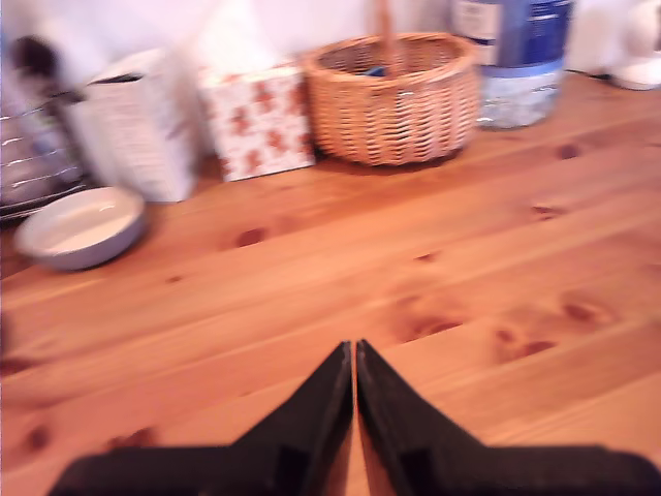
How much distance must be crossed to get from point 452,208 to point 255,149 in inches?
10.01

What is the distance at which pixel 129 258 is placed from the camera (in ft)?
1.632

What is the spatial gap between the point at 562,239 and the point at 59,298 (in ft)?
1.621

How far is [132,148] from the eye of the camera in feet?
1.663

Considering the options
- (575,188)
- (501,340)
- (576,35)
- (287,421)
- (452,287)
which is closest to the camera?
(287,421)

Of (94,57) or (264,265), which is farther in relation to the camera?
(94,57)

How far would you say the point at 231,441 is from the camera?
321 millimetres

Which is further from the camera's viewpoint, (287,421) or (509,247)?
(509,247)

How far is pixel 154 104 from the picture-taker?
0.495 m

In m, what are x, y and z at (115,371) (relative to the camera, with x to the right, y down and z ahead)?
(-0.179, 0.095, 0.379)

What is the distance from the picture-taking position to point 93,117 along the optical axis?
486 mm

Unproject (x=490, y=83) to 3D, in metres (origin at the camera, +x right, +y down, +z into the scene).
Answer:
(0.199, -0.223, 0.613)

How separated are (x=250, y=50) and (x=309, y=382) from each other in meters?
0.553

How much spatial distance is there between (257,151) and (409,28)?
274mm

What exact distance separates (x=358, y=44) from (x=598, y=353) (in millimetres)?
472

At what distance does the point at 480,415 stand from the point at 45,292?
41.9 centimetres

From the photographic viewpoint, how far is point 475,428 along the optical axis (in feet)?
1.025

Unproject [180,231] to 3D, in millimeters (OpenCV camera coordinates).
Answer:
(-179, -25, 531)

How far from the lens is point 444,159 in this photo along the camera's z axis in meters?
0.606

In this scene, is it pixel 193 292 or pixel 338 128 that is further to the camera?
pixel 338 128

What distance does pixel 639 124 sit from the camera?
632 millimetres

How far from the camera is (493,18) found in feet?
1.866

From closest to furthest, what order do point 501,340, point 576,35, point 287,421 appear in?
1. point 287,421
2. point 501,340
3. point 576,35
